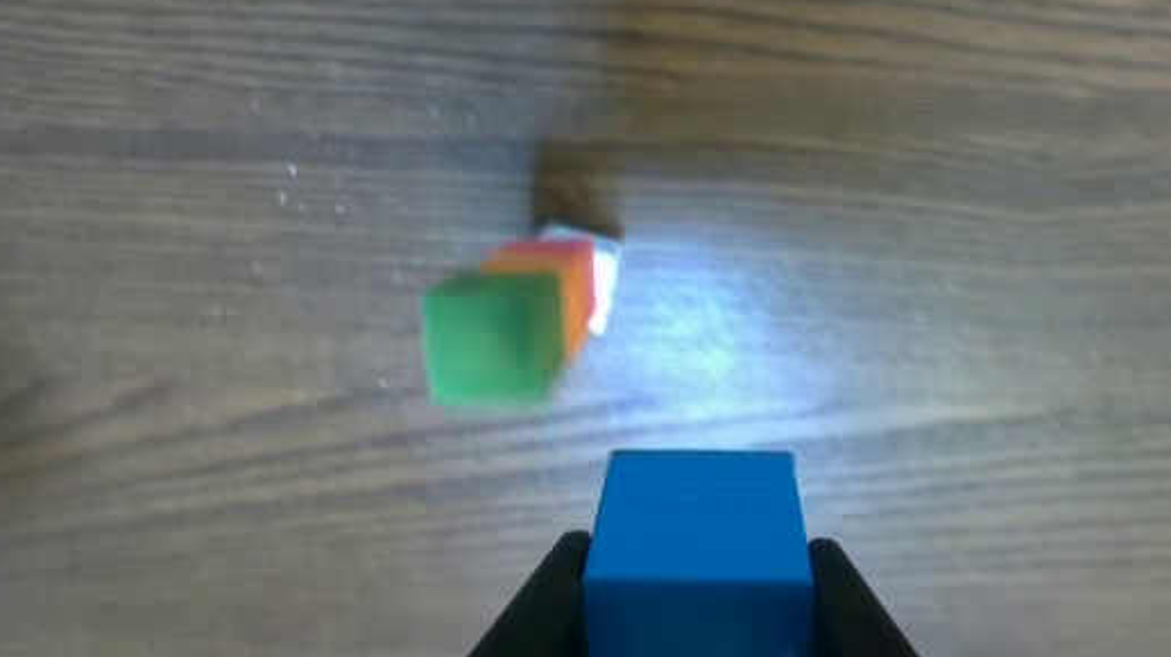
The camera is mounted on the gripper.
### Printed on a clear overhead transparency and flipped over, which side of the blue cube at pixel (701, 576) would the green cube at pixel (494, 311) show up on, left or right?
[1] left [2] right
2

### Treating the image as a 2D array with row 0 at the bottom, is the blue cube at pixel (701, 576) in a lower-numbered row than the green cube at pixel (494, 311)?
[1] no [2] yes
2

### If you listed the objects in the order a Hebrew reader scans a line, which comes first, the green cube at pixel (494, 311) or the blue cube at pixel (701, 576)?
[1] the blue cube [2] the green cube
1

